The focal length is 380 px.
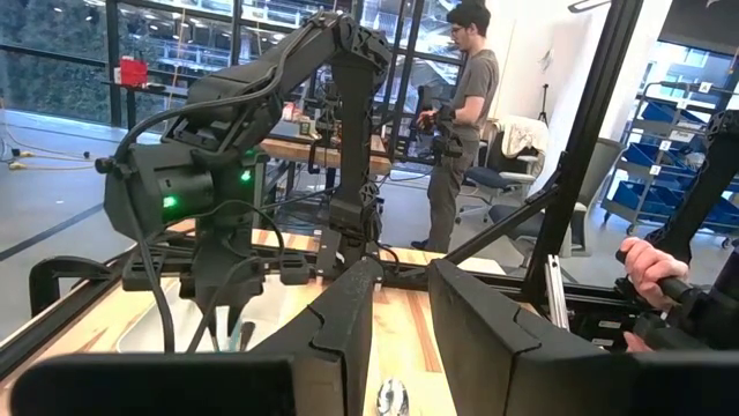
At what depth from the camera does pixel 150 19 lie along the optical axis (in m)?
3.951

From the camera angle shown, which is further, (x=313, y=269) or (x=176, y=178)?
(x=313, y=269)

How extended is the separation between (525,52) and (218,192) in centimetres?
471.7

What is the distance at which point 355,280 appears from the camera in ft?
0.295

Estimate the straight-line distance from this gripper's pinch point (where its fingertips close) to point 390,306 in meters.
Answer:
0.552

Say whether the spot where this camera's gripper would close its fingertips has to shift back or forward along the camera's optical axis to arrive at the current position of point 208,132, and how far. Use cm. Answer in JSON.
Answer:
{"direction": "forward", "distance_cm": 22.5}

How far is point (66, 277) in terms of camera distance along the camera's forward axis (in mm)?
534

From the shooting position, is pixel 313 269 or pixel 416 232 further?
pixel 416 232

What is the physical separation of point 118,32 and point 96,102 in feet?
2.715

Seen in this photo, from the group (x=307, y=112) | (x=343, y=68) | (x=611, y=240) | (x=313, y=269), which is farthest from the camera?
(x=611, y=240)

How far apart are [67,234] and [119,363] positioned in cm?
301.8

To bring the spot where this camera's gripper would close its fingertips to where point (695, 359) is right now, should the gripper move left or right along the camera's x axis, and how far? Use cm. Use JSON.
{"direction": "right", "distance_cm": 2.1}

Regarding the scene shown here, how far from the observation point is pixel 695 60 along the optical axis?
13.203 feet

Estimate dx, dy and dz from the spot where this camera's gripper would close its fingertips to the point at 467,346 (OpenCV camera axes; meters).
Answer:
(0.009, 0.009, -0.033)

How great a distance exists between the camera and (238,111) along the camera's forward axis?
336 mm

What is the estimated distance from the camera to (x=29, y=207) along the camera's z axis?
102.78 inches

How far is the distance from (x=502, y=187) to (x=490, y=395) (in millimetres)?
3266

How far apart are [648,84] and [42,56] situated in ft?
21.838

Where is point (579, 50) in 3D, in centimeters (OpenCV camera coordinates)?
(235.8, -183.8, 422.0)

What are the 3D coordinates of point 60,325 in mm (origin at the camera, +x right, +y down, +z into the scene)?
(-388, 141, 461)

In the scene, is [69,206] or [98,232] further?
[69,206]

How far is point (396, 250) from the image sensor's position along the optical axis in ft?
2.784

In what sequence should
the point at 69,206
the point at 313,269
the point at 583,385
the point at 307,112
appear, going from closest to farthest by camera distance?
the point at 583,385, the point at 313,269, the point at 307,112, the point at 69,206

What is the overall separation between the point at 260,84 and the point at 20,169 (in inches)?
161.56

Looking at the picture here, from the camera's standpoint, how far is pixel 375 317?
1.983 ft

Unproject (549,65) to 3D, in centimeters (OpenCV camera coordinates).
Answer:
(204.6, -169.2, 429.2)

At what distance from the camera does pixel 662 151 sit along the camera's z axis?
3.927m
